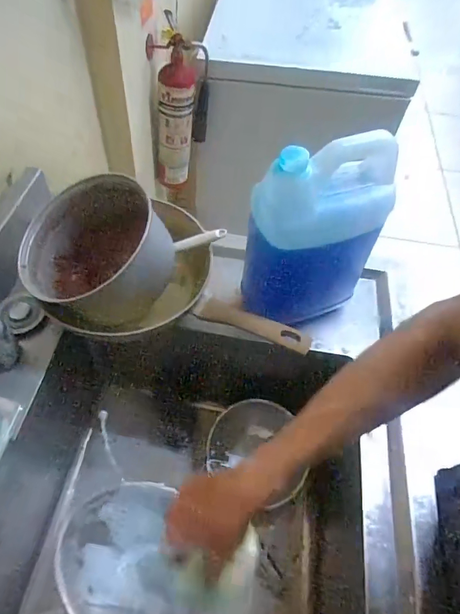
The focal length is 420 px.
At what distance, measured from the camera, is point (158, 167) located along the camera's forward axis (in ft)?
4.697

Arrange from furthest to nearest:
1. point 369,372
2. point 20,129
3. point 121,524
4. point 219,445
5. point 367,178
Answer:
point 20,129
point 219,445
point 367,178
point 121,524
point 369,372

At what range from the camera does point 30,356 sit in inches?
27.69

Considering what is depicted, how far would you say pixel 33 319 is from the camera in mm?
705

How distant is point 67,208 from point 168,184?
87.5 cm

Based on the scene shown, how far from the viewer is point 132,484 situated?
0.487m

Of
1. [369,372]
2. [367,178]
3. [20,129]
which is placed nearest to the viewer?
[369,372]

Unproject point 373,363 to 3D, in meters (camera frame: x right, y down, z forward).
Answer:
(0.133, 0.052, 0.403)

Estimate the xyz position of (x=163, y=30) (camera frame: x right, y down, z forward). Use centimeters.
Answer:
(-19.5, -81.2, 118.4)

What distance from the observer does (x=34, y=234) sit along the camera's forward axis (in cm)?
69.0

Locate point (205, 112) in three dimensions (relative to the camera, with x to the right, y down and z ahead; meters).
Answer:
(-0.084, -0.650, 1.364)

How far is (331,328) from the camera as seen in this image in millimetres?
744

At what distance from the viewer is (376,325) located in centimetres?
75.2

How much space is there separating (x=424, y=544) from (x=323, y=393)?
29.3 cm

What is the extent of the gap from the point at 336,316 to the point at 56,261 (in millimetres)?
503

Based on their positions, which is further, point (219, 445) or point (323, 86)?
point (323, 86)

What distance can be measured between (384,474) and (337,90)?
1.141m

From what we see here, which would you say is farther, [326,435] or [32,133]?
[32,133]

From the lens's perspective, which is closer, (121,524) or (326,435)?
(326,435)

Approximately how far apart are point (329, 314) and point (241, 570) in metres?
0.433

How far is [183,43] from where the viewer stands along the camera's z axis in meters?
1.213

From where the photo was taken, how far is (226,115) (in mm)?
1400

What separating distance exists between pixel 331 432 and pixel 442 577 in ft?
0.836
